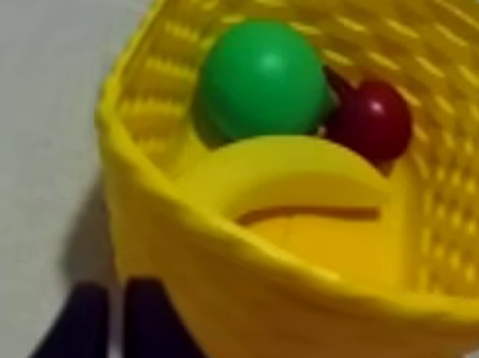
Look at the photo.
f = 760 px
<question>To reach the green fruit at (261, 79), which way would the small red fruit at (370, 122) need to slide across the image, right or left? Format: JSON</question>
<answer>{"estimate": "left"}</answer>
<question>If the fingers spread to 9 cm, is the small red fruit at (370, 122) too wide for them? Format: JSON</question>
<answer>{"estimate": false}</answer>
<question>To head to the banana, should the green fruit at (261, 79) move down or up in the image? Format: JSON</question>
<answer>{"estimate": "down"}</answer>
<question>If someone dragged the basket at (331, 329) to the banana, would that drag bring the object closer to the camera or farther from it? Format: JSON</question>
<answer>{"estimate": "farther"}</answer>
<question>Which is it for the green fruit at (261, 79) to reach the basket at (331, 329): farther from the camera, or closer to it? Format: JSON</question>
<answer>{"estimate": "closer"}</answer>
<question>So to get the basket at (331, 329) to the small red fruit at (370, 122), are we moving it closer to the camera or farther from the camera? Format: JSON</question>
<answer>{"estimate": "farther"}</answer>
